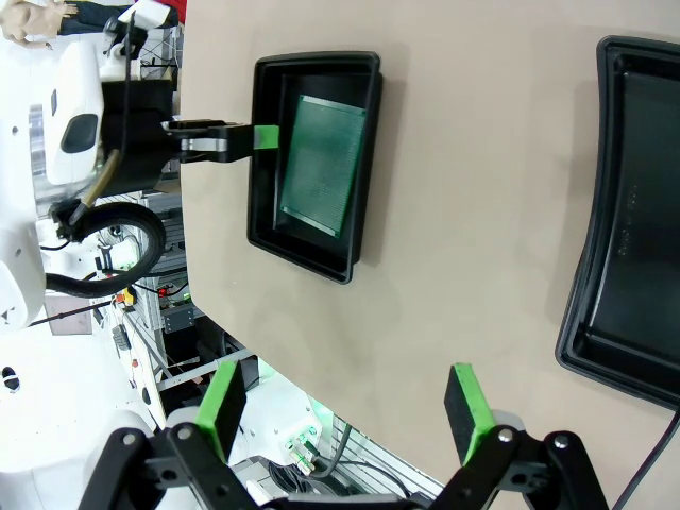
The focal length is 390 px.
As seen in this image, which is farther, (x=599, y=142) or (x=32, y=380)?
(x=32, y=380)

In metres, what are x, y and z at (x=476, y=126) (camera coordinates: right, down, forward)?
(0.088, -0.091, 0.235)

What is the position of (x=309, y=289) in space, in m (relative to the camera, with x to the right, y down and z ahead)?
(-0.036, 0.027, 0.398)

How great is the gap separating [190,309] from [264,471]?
1.029 m

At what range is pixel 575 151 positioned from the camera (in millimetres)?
192

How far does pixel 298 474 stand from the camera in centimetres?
71.5

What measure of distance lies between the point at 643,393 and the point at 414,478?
18.49 inches

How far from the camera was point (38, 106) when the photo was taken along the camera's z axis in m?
0.179

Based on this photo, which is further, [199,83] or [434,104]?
[199,83]

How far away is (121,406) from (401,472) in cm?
340.2

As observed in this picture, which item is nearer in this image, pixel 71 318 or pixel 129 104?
pixel 129 104

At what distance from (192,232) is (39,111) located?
0.426 meters

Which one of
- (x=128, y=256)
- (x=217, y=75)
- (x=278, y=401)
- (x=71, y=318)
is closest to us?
(x=217, y=75)

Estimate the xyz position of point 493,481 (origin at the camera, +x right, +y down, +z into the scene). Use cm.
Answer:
(3.3, 4.9, 7.2)

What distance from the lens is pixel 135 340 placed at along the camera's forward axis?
5.394ft

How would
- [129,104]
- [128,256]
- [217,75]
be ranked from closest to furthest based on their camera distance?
[129,104]
[217,75]
[128,256]

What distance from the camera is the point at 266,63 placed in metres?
0.323

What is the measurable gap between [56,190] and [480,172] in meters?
0.286

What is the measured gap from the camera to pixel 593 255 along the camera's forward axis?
174 millimetres

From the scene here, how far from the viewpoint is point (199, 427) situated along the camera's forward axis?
3.64 inches

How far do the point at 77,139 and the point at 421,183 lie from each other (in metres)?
0.238

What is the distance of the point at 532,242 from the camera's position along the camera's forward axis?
0.736ft

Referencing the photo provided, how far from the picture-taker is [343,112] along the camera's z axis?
0.311 meters
